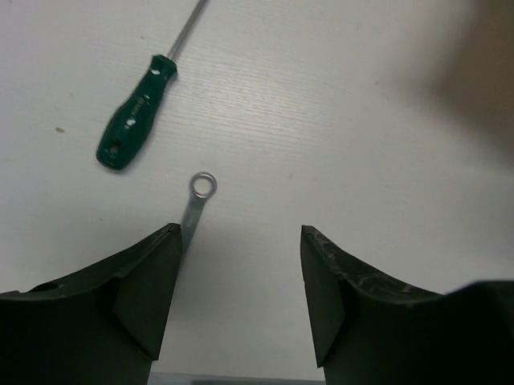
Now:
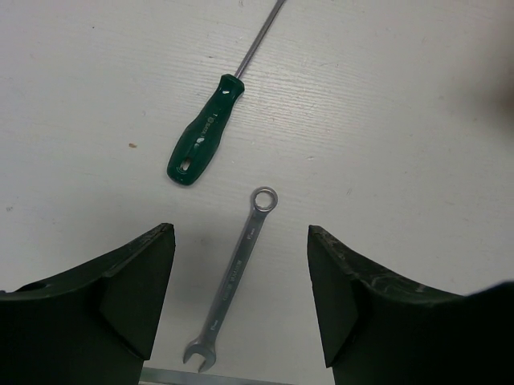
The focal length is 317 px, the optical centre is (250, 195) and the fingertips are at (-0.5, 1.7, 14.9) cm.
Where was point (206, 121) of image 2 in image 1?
[136, 102]
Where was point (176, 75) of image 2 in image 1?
[105, 56]
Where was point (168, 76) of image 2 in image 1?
[97, 57]
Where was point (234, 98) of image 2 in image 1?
[166, 79]
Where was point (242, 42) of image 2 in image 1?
[174, 23]
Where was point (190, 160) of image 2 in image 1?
[120, 143]
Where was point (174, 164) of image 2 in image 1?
[104, 148]
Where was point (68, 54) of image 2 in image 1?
out of view
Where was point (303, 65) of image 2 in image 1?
[239, 48]
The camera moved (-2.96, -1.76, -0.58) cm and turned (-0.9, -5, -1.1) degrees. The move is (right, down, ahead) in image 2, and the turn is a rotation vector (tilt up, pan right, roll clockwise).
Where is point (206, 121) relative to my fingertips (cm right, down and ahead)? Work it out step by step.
Match in image 1: (136, 102)
Lens distortion: small
With the camera's turn undone = (136, 102) rotated by (0.9, 5, 1.1) degrees = (168, 97)
Disparity in x = 168 − 206 = -38 px
Pixels from centre = 168 − 250 = -82 px
Depth = (focal length × move right − pixels from centre × move ahead) ÷ disparity = (317 × (-2.96) − (-82) × (-0.58)) ÷ (-38) = (-938.32 − 47.56) ÷ (-38) = -985.88 ÷ (-38) = 25.9 cm
Right of the camera = (x − centre x) × depth ÷ focal length = (206 − 250) × 25.9 ÷ 317 = -3.6 cm
Down from the camera = (y − centre y) × depth ÷ focal length = (121 − 195) × 25.9 ÷ 317 = -6.0 cm
From the fingertips = (right, down, depth) − fingertips = (-3.6, -6.0, 25.9) − (-0.5, 1.7, 14.9) = (-3.1, -7.7, 11.0) cm
If I closed now, would that point be between the fingertips? no
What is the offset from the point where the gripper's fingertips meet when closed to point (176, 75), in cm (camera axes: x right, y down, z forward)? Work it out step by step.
Match in image 1: (105, 56)
Lens distortion: small
With the camera's turn undone = (105, 56) rotated by (0.9, 5, 1.1) degrees = (139, 53)
Disparity in x = 139 − 176 = -37 px
Pixels from centre = 139 − 250 = -111 px
Depth = (focal length × move right − pixels from centre × move ahead) ÷ disparity = (317 × (-2.96) − (-111) × (-0.58)) ÷ (-37) = (-938.32 − 64.38) ÷ (-37) = -1002.7 ÷ (-37) = 27.1 cm
Right of the camera = (x − centre x) × depth ÷ focal length = (176 − 250) × 27.1 ÷ 317 = -6.3 cm
Down from the camera = (y − centre y) × depth ÷ focal length = (75 − 195) × 27.1 ÷ 317 = -10.3 cm
From the fingertips = (right, down, depth) − fingertips = (-6.3, -10.3, 27.1) − (-0.5, 1.7, 14.9) = (-5.8, -12.0, 12.2) cm
If I closed now, would that point be between the fingertips? no
